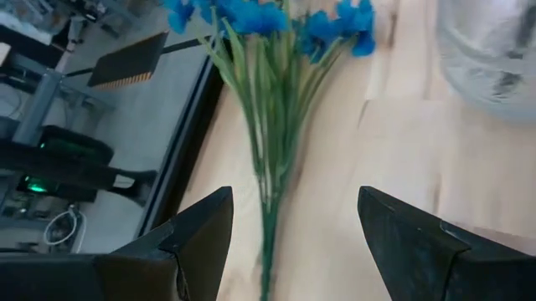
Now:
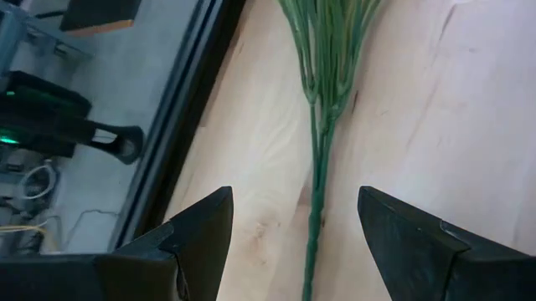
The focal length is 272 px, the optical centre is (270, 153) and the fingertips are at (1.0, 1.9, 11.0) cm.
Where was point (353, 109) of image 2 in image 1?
[298, 181]
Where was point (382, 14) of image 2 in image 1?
[318, 104]
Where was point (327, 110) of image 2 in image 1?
[271, 187]
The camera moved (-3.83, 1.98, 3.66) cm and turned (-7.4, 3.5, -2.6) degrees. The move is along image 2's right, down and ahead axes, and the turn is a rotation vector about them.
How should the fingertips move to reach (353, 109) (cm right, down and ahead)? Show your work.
Match in image 1: (298, 181)
Lens distortion: small
With the camera's turn undone = (298, 181) rotated by (7.4, -3.5, 2.6) degrees = (281, 147)
Parallax in x = 281 - 353 = -72 px
Pixels from centre = 281 - 270 = 11 px
Depth = (focal length × move right - pixels from centre × move ahead) / parallax = (272 × (-3.83) - 11 × 3.66) / (-72) = (-1041.76 - 40.26) / (-72) = -1082.02 / (-72) = 15.0 cm
Right of the camera = (x - centre x) × depth / focal length = (353 - 270) × 15.0 / 272 = 4.6 cm
Down from the camera = (y - centre y) × depth / focal length = (109 - 153) × 15.0 / 272 = -2.4 cm
Offset = (right, down, depth) - fingertips = (4.6, -2.4, 15.0) - (1.0, 1.9, 11.0) = (3.6, -4.3, 4.0) cm
Is that point where the fingertips would close? no
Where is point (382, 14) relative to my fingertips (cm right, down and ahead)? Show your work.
Match in image 1: (318, 104)
Lens distortion: small
With the camera's turn undone = (318, 104) rotated by (7.4, -3.5, 2.6) degrees = (305, 69)
Parallax in x = 305 - 382 = -77 px
Pixels from centre = 305 - 270 = 35 px
Depth = (focal length × move right - pixels from centre × move ahead) / parallax = (272 × (-3.83) - 35 × 3.66) / (-77) = (-1041.76 - 128.1) / (-77) = -1169.86 / (-77) = 15.2 cm
Right of the camera = (x - centre x) × depth / focal length = (382 - 270) × 15.2 / 272 = 6.3 cm
Down from the camera = (y - centre y) × depth / focal length = (14 - 153) × 15.2 / 272 = -7.8 cm
Offset = (right, down, depth) - fingertips = (6.3, -7.8, 15.2) - (1.0, 1.9, 11.0) = (5.3, -9.7, 4.2) cm
Is that point where the fingertips would close? no
